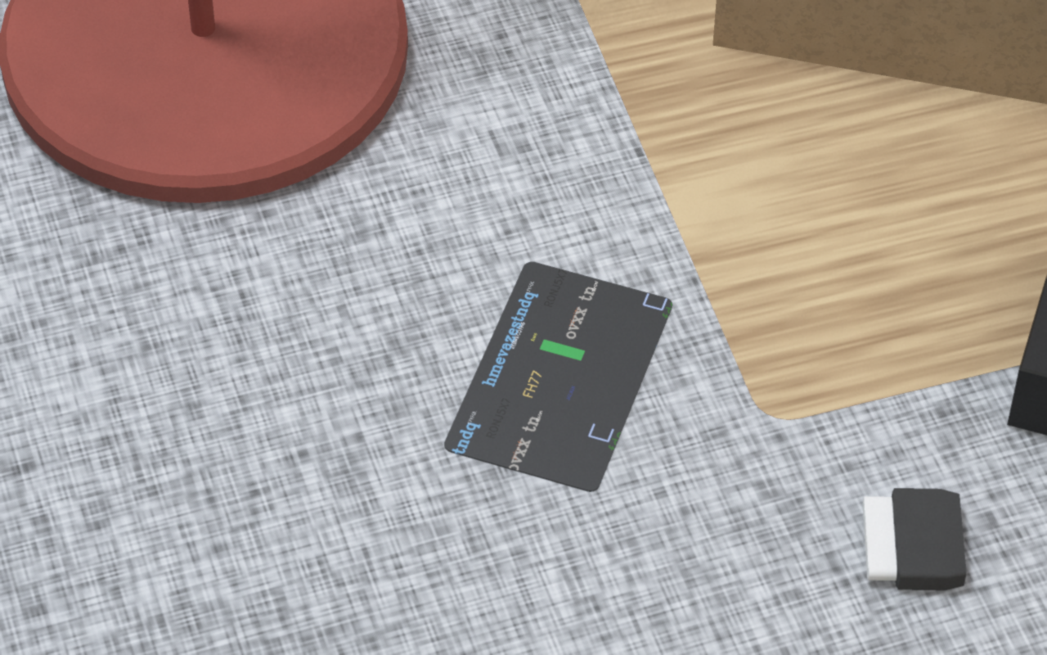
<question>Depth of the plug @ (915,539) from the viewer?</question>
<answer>40 in</answer>
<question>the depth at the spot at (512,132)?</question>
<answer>44 in</answer>
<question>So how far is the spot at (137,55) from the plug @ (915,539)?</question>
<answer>13 in</answer>
